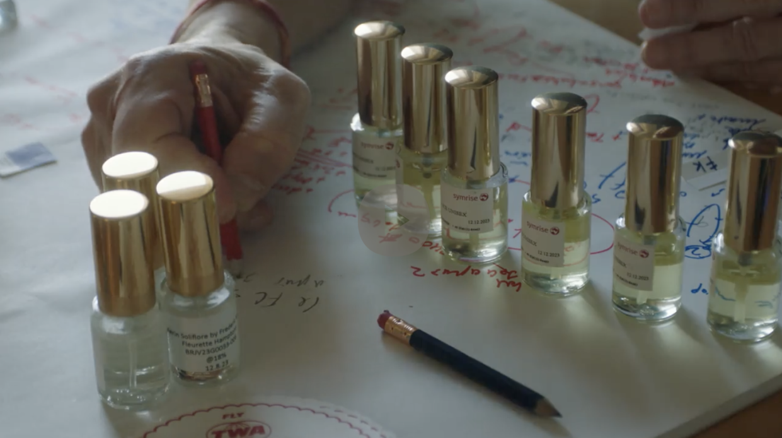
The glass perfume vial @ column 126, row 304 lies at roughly 446mm from the camera.
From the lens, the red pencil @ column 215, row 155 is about 515mm away.
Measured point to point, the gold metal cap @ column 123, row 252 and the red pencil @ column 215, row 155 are 86mm apart.
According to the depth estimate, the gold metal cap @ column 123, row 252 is 438mm from the camera.
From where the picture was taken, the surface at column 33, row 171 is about 589mm away.
